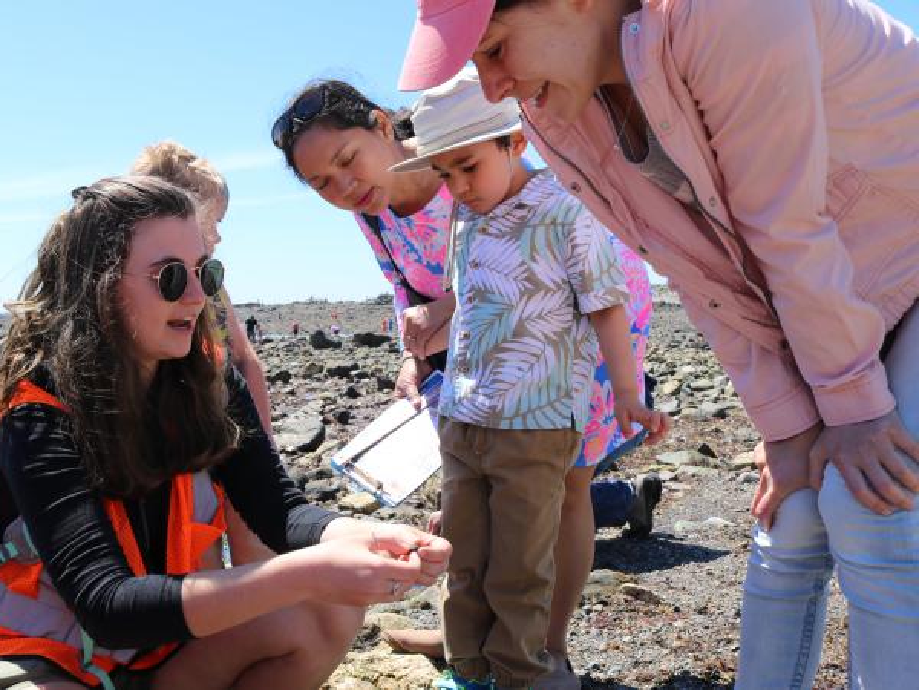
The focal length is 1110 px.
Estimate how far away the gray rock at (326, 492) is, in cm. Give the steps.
Edge pixels: (304, 491), (342, 489)
True size ≈ 22.8 cm
Size in pixels = √((342 - 304)² + (491 - 489)²) = 38 px
Depth = focal length × true size / size in pixels = 1110 × 22.8 / 38 = 666.0 cm
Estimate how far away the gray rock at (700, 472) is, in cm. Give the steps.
Edge pixels: (675, 472), (720, 472)
True size ≈ 27.6 cm
Size in pixels = 720 - 675 = 45 px
Depth = focal length × true size / size in pixels = 1110 × 27.6 / 45 = 680.8 cm
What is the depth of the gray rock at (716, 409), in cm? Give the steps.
Edge pixels: (698, 408), (734, 408)
True size ≈ 30.6 cm
Size in pixels = 734 - 698 = 36 px
Depth = focal length × true size / size in pixels = 1110 × 30.6 / 36 = 943.5 cm
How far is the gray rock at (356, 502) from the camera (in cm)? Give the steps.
Edge pixels: (338, 501), (380, 505)
True size ≈ 24.2 cm
Size in pixels = √((380 - 338)² + (505 - 501)²) = 42 px
Depth = focal length × true size / size in pixels = 1110 × 24.2 / 42 = 639.6 cm
